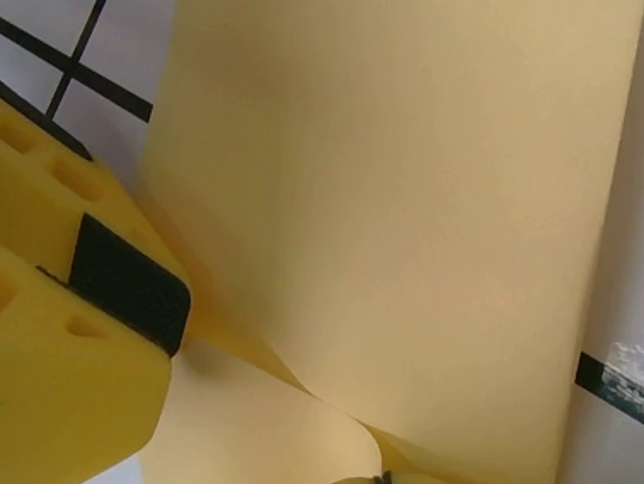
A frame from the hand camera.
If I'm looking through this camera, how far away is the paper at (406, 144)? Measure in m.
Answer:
0.101m.
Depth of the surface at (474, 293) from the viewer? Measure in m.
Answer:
0.091m.
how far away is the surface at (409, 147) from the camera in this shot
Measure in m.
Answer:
0.100m.
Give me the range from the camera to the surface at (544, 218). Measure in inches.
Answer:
3.4in.
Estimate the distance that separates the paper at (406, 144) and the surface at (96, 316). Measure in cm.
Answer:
5.0cm.
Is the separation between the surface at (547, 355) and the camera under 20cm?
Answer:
Yes.
